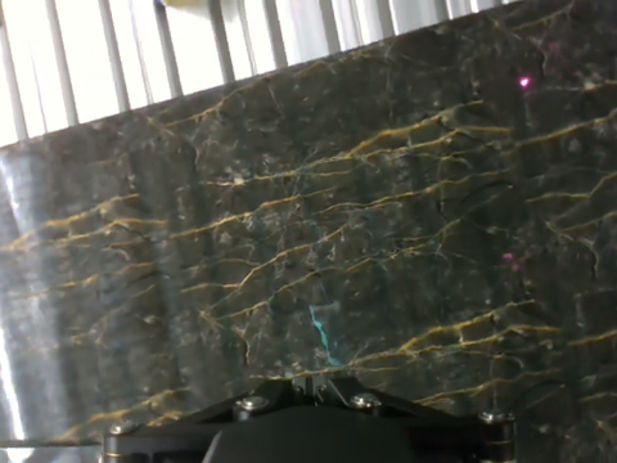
Prompt: What's the depth to point x=433, y=103?
Response: 42.1cm

Prompt: At what distance from the camera does point x=530, y=151 appear?
Response: 41.6cm

Prompt: Is the gap between the camera and point x=328, y=315 smaller than 20cm? Return a boolean.
Response: false

